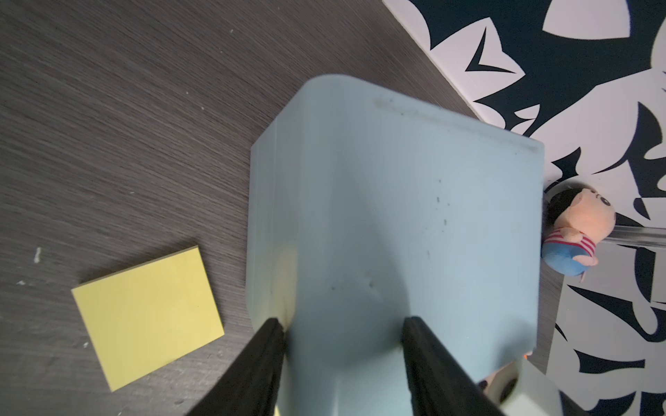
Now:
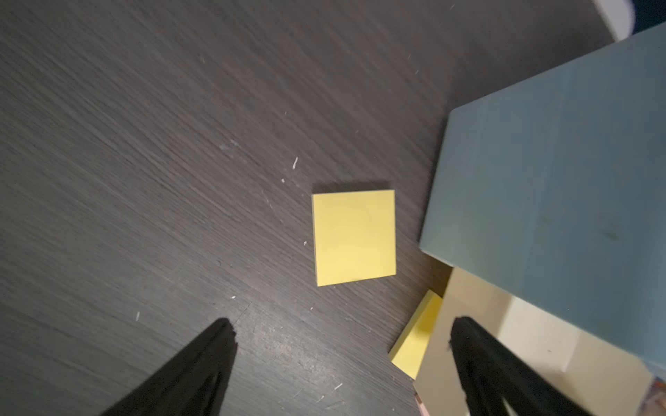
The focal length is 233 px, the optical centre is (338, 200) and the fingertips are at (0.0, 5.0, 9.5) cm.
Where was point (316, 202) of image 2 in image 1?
[80, 296]
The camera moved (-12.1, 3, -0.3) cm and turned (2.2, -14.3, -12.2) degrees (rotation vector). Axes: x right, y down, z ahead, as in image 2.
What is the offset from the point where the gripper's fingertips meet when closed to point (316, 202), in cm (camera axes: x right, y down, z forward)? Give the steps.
In image 1: (80, 296)
Lens distortion: small
With the camera's turn undone = (80, 296) rotated by (-2.2, 14.3, 12.2) degrees = (170, 245)
Shift in x = 170 − 316 = -146 px
Pixels from centre = 170 − 338 = -168 px
Depth = (focal length × move right − pixels from centre × move ahead) / shift = (233 × (-12.1) − (-168) × (-0.3)) / (-146) = (-2819.3 − 50.4) / (-146) = -2869.7 / (-146) = 19.7 cm
Right of the camera = (x − centre x) × depth / focal length = (316 − 338) × 19.7 / 233 = -1.9 cm
Down from the camera = (y − centre y) × depth / focal length = (202 − 200) × 19.7 / 233 = 0.2 cm
From the fingertips = (right, down, depth) − fingertips = (-1.9, 0.2, 19.7) − (0.0, 5.0, 9.5) = (-1.9, -4.8, 10.2) cm
Between the fingers? no
